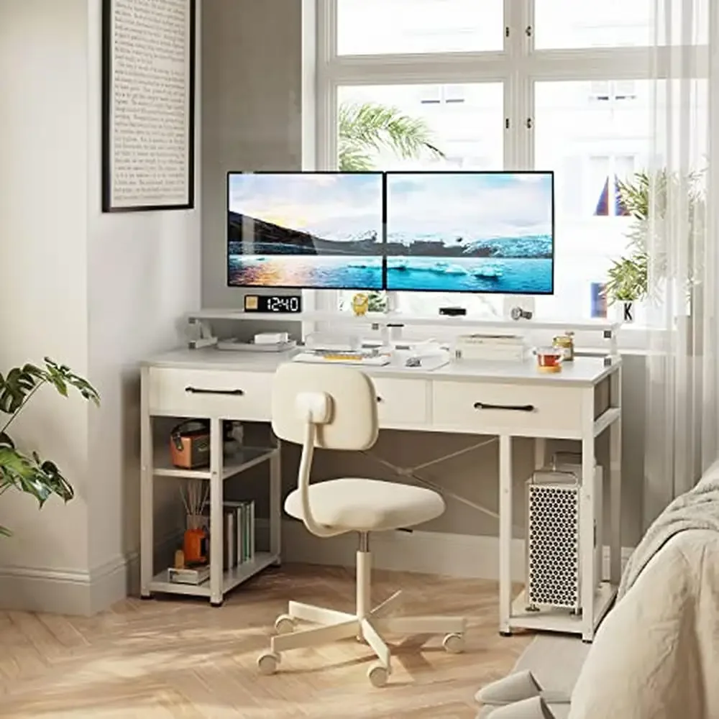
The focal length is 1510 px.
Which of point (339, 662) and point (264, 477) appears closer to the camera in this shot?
point (339, 662)

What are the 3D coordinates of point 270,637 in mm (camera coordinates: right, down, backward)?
(-275, 862, -4676)

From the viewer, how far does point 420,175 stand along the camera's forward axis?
5.05m

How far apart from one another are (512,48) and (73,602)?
2424 mm

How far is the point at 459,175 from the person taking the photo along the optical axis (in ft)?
16.4

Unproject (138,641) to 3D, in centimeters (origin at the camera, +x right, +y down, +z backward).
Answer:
(-68, 87, -463)

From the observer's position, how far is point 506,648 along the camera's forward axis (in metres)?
4.57

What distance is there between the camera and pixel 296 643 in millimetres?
4332

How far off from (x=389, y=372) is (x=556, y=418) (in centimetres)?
55

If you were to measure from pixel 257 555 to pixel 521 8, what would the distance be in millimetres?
2177

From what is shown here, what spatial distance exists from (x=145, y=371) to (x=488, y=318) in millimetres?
1192

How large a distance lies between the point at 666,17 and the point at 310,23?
52.6 inches

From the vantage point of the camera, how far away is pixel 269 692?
4180 millimetres

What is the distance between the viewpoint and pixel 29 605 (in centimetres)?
496

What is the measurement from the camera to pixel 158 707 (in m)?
4.05

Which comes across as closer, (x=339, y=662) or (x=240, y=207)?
(x=339, y=662)

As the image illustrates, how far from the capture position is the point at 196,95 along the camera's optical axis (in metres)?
5.53

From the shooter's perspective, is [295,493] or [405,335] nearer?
[295,493]

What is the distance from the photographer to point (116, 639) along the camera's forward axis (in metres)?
4.66

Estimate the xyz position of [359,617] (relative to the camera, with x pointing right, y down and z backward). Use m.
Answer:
(0.00, 0.77, -4.46)

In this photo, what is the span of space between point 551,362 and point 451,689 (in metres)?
1.08
